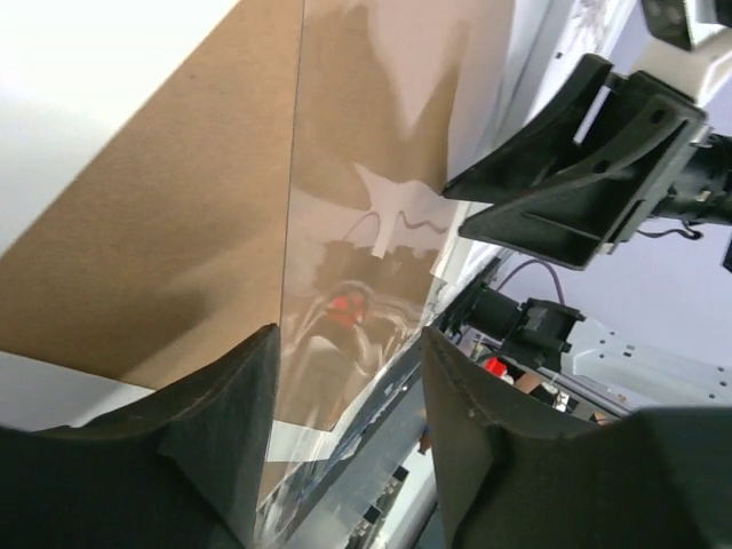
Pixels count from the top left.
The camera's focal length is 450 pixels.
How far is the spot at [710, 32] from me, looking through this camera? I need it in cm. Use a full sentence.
The distance between the camera and the spot at [710, 32] comes out to 22.1 centimeters.
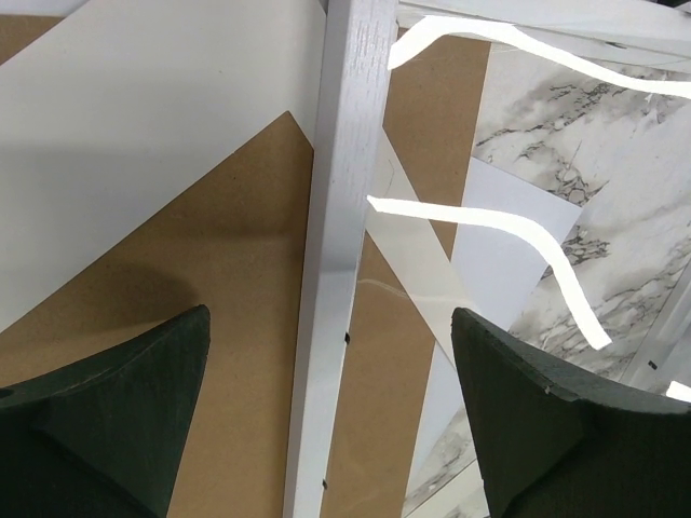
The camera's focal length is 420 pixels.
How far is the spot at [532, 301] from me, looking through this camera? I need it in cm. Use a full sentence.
The distance between the camera and the spot at [532, 301] comes out to 25.3 centimeters.
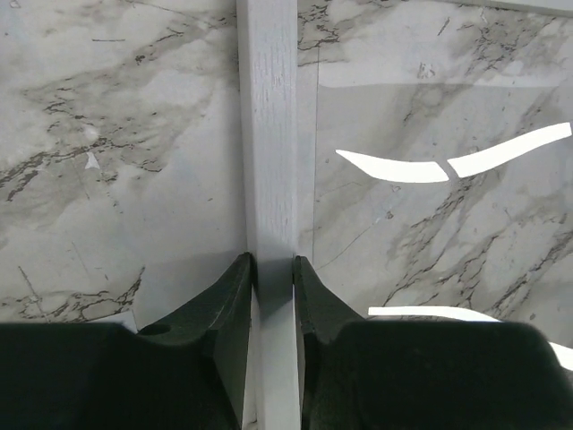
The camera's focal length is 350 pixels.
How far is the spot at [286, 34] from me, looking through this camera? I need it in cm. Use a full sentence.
The distance between the camera and the spot at [286, 34] comes out to 12.9 centimeters.
